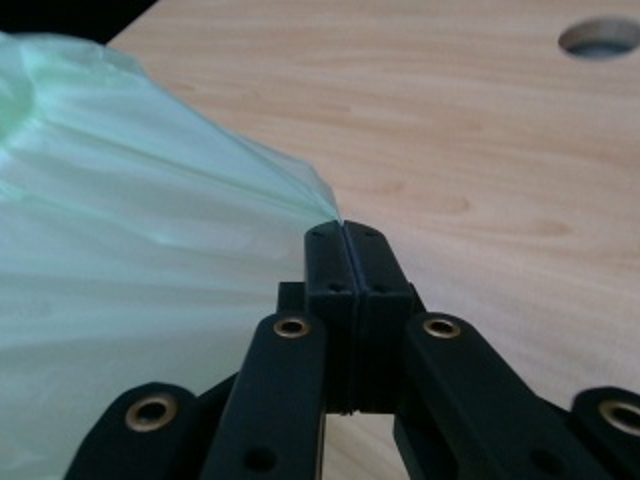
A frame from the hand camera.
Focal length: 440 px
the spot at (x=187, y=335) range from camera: 0.205 meters
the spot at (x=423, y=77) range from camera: 0.331 meters
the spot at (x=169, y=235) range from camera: 0.206 meters
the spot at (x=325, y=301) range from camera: 0.079 meters
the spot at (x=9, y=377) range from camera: 0.196 meters
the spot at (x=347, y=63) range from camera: 0.372 meters
